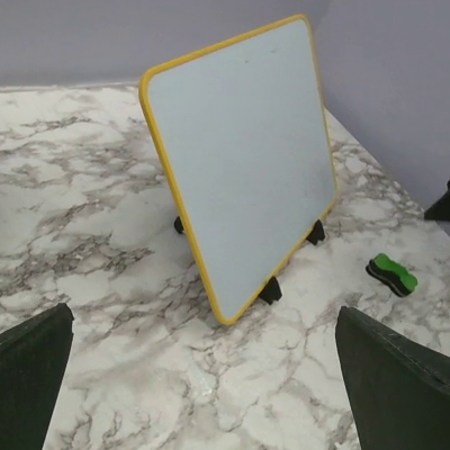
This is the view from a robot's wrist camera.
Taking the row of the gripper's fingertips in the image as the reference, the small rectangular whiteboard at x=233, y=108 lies above it.
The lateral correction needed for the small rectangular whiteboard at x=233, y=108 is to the right.
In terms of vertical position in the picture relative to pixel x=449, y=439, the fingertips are further up.
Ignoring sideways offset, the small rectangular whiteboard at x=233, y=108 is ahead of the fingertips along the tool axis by 35 cm.
